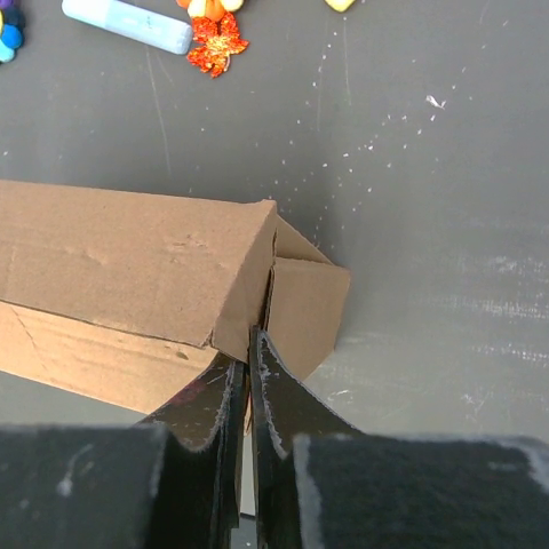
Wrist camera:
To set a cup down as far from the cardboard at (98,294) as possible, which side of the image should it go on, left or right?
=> Right.
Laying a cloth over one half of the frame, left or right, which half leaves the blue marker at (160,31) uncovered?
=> Right.
